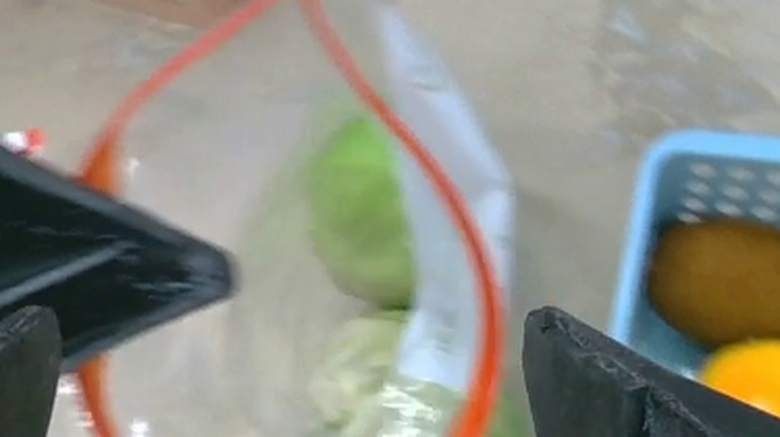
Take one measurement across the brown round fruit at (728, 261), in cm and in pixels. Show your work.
Actual size ≈ 5.5 cm
Edges: (724, 218), (738, 342)
Apparent size = sqrt((738 - 724)^2 + (342 - 218)^2) = 125 px
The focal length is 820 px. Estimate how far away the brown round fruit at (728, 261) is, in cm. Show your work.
Depth = focal length * actual size / apparent size = 820 * 5.5 / 125 = 36.1 cm
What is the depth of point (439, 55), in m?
0.494
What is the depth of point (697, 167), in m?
0.348
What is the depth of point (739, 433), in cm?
8.7
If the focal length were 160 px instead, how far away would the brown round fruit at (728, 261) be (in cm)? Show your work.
Depth = focal length * actual size / apparent size = 160 * 5.5 / 125 = 7.0 cm
